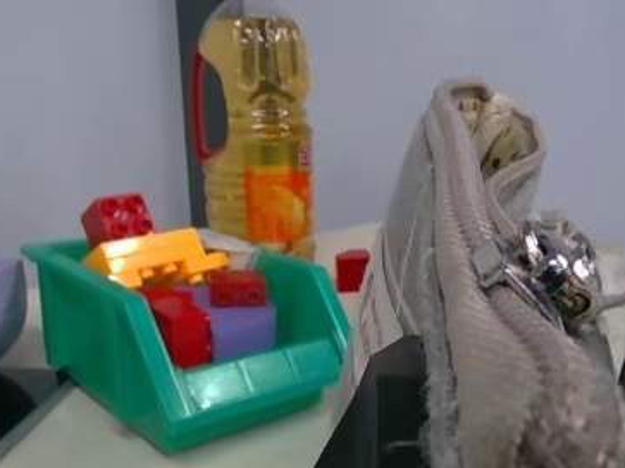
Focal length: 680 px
What's the range from the camera to point (148, 24)?
Options: 32.9cm | 52.4cm | 83.3cm | 20.7cm
83.3cm
Let me know the depth of point (235, 264).
Options: 24.2cm | 42.4cm
42.4cm
What's the depth to point (284, 198)?
Options: 122.1cm | 56.6cm
56.6cm
Estimate the camera's range to point (73, 396).
Options: 19.3cm | 39.4cm
39.4cm
Measured from the camera, is point (93, 389) farther than point (326, 461)?
Options: Yes | No
Yes
Say the depth of point (503, 262).
Options: 5.2cm | 7.4cm
7.4cm
